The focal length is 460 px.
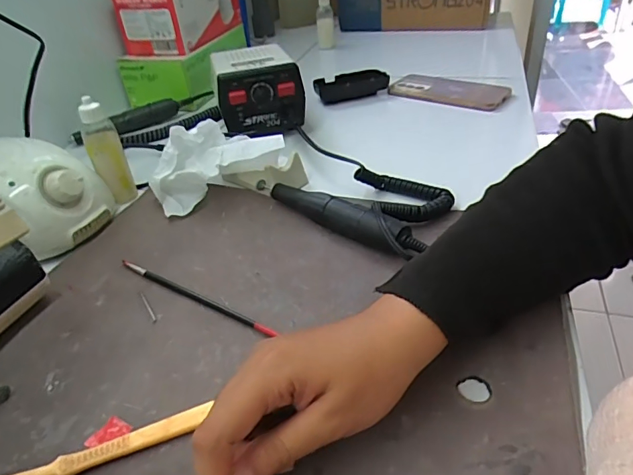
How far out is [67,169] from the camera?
40.1cm

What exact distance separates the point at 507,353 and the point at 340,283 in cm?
12.4

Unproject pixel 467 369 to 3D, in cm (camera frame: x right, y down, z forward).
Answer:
(9.1, 7.9, 27.5)

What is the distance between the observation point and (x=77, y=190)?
1.303 ft

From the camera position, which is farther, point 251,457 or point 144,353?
point 144,353

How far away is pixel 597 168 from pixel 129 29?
611 millimetres

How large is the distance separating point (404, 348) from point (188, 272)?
20.5cm

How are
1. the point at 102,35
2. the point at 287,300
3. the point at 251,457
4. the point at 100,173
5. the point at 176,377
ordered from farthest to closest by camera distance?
the point at 102,35 > the point at 100,173 > the point at 287,300 > the point at 176,377 > the point at 251,457

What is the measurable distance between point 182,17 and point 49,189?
0.355 m

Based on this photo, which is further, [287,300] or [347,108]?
[347,108]

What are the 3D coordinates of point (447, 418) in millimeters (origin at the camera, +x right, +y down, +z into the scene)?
(72, 100, 253)

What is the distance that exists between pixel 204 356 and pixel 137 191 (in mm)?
255

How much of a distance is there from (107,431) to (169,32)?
541mm

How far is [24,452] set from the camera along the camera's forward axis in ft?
0.832

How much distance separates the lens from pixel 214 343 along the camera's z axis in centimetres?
30.6

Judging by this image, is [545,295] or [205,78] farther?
[205,78]

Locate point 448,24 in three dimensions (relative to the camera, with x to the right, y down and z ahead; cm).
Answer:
(28.9, -46.7, 100.6)

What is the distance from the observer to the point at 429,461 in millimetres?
234

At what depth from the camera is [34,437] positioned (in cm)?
26.1

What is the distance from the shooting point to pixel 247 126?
555 mm

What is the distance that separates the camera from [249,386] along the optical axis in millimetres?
204

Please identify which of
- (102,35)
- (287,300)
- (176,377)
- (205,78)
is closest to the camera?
(176,377)

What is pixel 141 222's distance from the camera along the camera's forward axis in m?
0.438
